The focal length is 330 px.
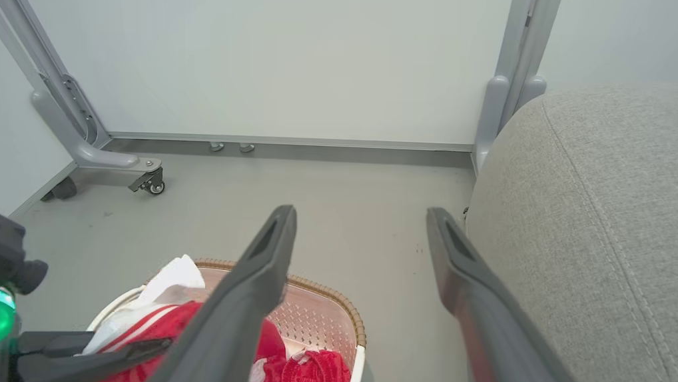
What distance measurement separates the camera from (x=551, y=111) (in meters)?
0.33

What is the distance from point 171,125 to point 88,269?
1.215ft

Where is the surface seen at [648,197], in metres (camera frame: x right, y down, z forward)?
(0.215, 0.004, 0.213)

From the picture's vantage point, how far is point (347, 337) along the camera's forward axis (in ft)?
1.28

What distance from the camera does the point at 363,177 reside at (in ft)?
2.54

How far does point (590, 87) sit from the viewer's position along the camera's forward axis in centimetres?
34.2

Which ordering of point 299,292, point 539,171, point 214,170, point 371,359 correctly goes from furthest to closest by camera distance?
point 214,170 → point 371,359 → point 299,292 → point 539,171

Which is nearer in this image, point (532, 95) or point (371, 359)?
point (371, 359)

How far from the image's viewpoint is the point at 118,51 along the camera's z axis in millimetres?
702

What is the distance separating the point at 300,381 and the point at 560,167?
0.37m

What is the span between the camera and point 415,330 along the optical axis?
494 mm

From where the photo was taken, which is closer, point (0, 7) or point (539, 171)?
point (539, 171)

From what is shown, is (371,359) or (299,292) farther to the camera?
(371,359)

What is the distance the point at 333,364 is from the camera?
0.42m

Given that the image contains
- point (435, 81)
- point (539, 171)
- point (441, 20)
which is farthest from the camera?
point (435, 81)

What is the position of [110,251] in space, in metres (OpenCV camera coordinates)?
(-0.465, 0.123, 0.669)

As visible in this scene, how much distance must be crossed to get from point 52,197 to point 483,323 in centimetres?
104.9

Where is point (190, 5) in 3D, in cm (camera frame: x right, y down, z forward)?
(-28.0, -35.1, 61.3)

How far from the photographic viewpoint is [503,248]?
1.008 feet

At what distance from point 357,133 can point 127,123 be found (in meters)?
0.59

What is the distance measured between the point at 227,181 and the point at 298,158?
183 mm

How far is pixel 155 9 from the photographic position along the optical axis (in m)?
0.63

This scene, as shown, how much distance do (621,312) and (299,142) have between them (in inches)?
26.94
